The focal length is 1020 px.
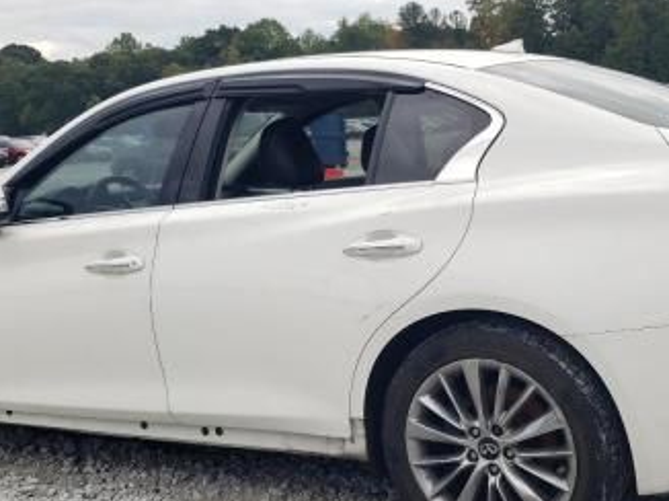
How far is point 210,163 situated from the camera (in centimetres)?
372

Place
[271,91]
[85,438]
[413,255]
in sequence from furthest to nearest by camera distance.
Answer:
[85,438]
[271,91]
[413,255]

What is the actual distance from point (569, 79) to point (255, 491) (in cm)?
192

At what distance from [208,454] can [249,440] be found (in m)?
0.85

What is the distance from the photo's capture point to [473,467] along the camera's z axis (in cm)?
311

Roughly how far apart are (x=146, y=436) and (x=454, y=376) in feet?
4.48

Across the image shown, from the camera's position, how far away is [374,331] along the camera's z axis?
10.4 ft

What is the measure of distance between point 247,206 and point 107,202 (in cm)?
73

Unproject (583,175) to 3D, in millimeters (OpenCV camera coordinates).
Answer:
(728, -219, 2942)

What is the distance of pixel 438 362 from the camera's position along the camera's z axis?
3.06m

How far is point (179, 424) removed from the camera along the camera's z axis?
12.2 ft

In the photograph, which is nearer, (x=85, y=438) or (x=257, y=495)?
(x=257, y=495)

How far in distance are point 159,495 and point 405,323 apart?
142 centimetres

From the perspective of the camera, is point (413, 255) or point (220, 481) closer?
point (413, 255)

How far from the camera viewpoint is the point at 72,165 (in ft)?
13.5

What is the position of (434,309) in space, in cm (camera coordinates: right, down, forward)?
(30, 18, 304)

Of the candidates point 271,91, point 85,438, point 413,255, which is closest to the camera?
point 413,255

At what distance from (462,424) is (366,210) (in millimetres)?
733

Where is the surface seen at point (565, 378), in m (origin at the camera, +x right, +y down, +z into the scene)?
(0.66, 0.37, 2.86)

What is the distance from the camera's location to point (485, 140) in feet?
10.3

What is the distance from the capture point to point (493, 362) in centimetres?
298

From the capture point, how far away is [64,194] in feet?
13.5
